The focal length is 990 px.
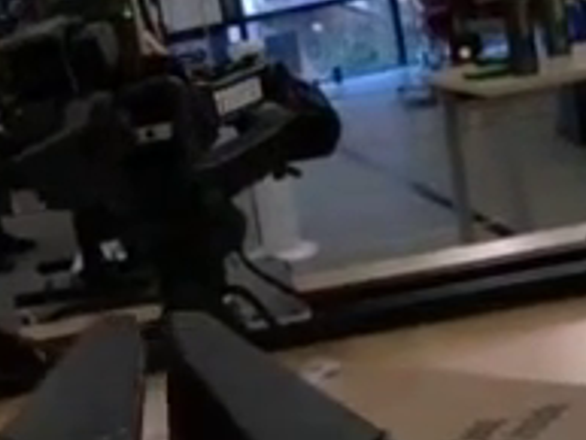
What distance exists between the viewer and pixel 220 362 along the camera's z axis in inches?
3.62

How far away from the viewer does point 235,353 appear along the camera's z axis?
93 mm

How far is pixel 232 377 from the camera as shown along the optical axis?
89 millimetres

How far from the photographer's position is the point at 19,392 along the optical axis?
30.26 inches

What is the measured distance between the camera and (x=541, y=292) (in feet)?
2.700

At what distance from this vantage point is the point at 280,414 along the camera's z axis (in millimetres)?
81
